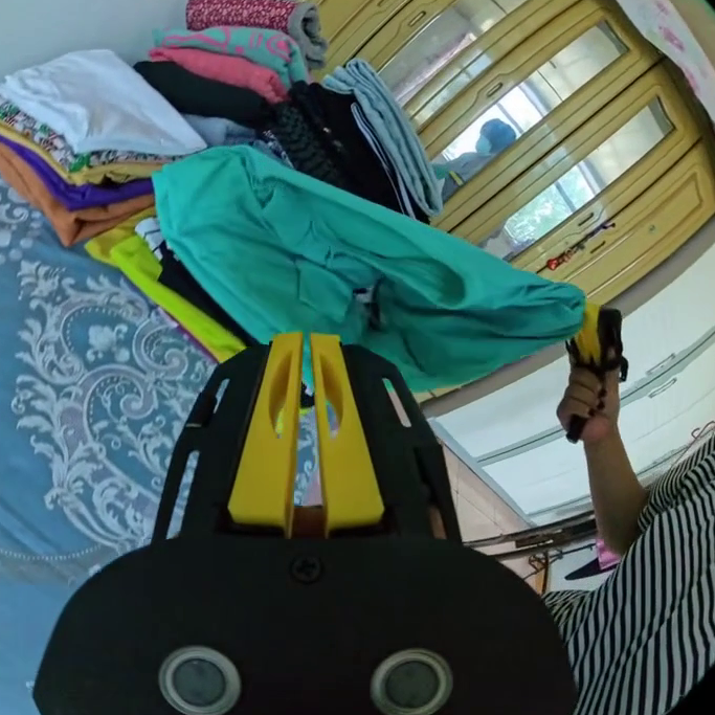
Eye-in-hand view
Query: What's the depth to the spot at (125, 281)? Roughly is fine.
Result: 375 millimeters
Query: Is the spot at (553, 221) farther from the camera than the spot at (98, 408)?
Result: yep
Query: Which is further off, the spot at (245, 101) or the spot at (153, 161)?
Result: the spot at (245, 101)
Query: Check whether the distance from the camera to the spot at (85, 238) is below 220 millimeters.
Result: nope
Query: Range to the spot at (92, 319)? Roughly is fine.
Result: 312 millimeters
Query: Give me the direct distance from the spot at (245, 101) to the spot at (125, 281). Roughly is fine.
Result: 591 millimeters
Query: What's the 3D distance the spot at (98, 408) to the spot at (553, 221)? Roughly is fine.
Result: 1641 millimeters
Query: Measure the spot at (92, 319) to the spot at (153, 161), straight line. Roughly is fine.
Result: 327 millimeters
